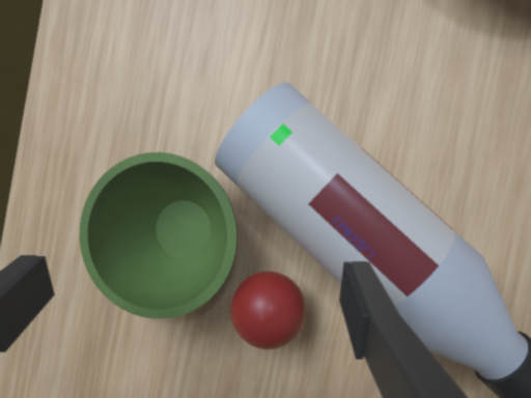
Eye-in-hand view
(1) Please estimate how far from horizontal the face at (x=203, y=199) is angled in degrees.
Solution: 53
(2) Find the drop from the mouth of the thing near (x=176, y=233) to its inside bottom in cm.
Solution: 3.7
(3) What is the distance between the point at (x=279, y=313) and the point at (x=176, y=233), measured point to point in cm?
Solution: 8.2
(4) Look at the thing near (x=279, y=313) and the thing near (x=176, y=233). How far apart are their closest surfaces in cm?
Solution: 1.0
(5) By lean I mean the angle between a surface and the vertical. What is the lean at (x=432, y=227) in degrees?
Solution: 43
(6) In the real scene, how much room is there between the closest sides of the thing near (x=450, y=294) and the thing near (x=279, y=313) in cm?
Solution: 1.8
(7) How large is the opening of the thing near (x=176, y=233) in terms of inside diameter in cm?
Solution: 7.4
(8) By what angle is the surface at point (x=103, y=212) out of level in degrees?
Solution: 72
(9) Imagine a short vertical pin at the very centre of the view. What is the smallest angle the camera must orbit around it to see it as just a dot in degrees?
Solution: 9
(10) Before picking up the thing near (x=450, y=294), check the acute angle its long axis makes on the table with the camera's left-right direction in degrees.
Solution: 43
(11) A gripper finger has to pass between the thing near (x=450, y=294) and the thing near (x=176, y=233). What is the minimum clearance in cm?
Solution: 0.5
